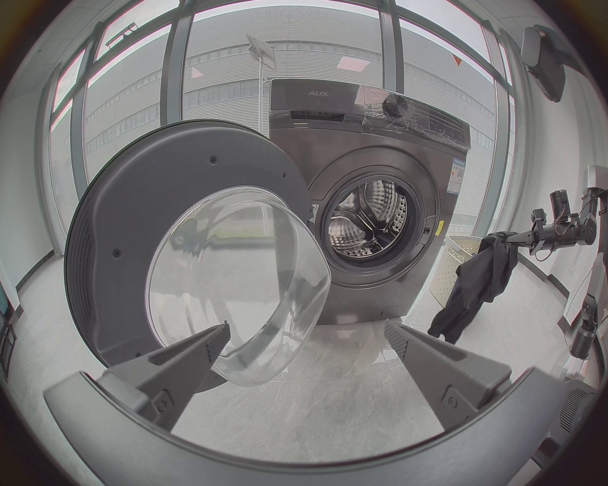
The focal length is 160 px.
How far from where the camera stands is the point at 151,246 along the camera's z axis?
0.118 m

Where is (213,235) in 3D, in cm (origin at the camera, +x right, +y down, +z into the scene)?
(-11.3, -1.0, 19.1)

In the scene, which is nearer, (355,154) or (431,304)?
(355,154)

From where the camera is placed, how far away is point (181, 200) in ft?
0.442

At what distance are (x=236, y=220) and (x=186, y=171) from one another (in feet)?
0.301

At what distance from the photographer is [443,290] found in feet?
2.317

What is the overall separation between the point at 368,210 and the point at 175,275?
2.469 ft

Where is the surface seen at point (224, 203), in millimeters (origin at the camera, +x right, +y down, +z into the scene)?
(-94, -48, 184)

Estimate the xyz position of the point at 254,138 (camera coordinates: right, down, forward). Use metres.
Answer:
(-0.062, -0.134, 0.185)

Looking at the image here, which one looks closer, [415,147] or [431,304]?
[415,147]

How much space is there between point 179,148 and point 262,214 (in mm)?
142

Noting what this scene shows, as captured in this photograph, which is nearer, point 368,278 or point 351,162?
point 351,162

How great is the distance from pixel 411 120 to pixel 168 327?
1.973 feet

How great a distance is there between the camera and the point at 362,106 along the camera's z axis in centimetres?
29.2

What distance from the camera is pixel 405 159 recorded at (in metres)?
0.359

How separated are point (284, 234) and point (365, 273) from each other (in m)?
0.373

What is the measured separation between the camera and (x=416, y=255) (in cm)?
50.9

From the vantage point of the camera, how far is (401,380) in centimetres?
43.3

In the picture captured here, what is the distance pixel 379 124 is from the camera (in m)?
0.312

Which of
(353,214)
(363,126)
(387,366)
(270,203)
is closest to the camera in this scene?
(270,203)

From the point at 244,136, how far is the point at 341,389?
712 mm

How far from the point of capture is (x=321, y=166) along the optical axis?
369 millimetres

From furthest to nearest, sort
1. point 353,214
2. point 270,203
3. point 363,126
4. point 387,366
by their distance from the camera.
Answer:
point 353,214, point 387,366, point 363,126, point 270,203
